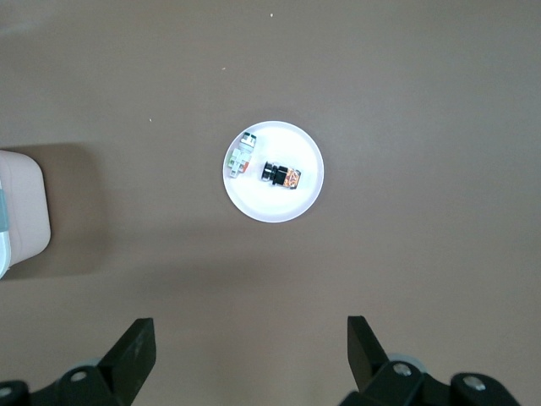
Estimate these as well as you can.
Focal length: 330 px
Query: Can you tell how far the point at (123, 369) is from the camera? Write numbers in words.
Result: Twelve centimetres.
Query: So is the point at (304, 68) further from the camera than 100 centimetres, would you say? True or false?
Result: False.
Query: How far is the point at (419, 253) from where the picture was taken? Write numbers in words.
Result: Sixty-two centimetres.
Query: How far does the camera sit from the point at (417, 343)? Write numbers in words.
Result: Sixty-three centimetres.
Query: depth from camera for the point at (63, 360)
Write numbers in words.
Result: Sixty-six centimetres.
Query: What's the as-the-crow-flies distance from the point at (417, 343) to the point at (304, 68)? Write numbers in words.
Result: Fifty-seven centimetres.
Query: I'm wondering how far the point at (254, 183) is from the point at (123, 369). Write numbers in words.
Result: Fifty-one centimetres.
